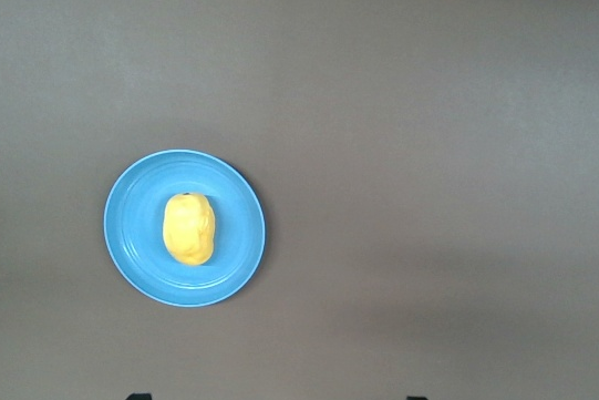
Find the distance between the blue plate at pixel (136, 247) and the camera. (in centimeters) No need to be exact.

approximately 55 cm

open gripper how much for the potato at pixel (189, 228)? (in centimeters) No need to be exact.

approximately 6 cm

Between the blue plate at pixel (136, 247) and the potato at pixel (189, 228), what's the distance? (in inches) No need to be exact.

approximately 4 in

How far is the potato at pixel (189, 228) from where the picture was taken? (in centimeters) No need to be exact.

approximately 50 cm

